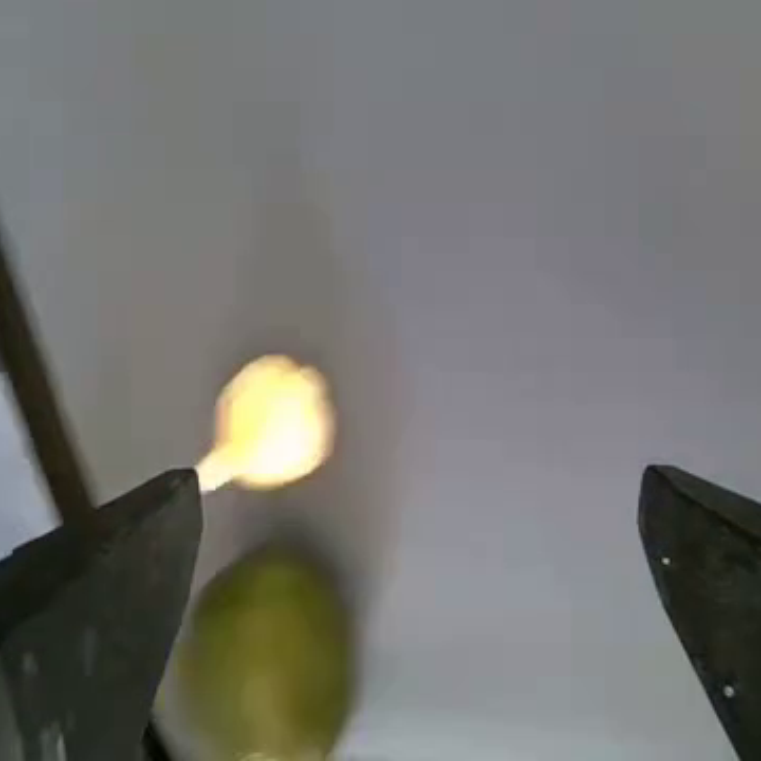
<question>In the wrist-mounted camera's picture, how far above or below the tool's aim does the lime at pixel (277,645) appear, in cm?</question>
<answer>9.6 centimeters down</answer>
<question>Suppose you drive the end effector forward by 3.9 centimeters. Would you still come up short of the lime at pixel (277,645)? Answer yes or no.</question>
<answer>Yes</answer>
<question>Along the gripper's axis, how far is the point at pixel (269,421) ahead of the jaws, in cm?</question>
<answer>9.3 centimeters</answer>
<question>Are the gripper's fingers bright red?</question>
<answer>No, they're dark grey or black.</answer>
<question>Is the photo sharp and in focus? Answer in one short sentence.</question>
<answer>No, much of the photo is blurry, especially the things beyond the gripper.</answer>
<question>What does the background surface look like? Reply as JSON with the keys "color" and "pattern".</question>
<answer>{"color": "grey", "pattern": "plain"}</answer>
